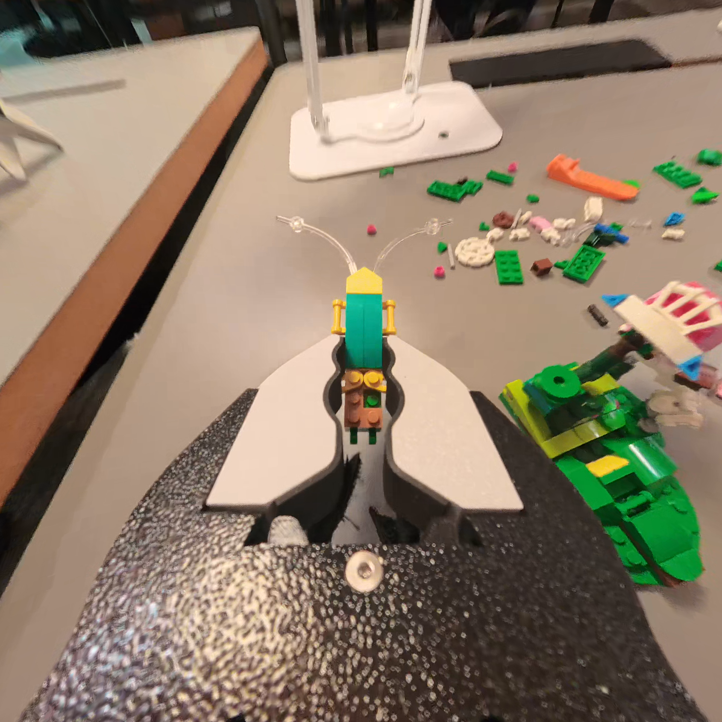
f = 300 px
Input: How far is point (301, 399) located from point (563, 76)? Report lengths in centimeters. Roughly is fine.
Output: 54 cm.
Input: From the camera, how far is point (563, 76)? Report lengths in centimeters. Roughly is fine.
Output: 38 cm.
Input: Tell me how far it is between point (253, 63) and point (8, 407). Report lengths in centimeters. Roughly is fine.
Output: 52 cm.
Input: From where this photo was taken, how far away is point (402, 216)? Report lengths in centimeters. Roughly is fine.
Output: 27 cm.
Input: What's the length of the vector from point (162, 179) to point (602, 27)? Report lengths in centimeters. Roughly is fine.
Output: 64 cm.
Input: What's nearer the camera in this picture, point (162, 179) or point (8, 407)?
Output: Point (8, 407).
Input: the depth at point (301, 399)? Report lengths in centimeters. Roughly is fine.
Output: 9 cm.
Input: Is point (602, 27) at less than 20 cm from the camera? Return a boolean.
Output: False
